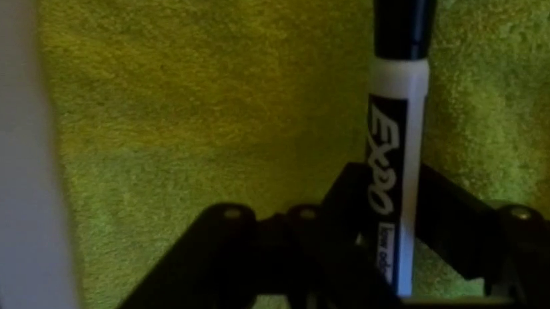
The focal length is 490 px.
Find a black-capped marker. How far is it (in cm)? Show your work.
Location: (399, 85)
Opposite edges: (367, 123), (423, 126)
Apparent size = √((423 − 367)² + (126 − 123)²) = 56 px
Real size ≈ 1.5 cm
Distance from the camera = focal length × real size / apparent size = 490 × 1.5 / 56 = 13.1 cm
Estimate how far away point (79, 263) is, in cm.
25.2
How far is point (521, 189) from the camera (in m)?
0.163
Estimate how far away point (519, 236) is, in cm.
11.3
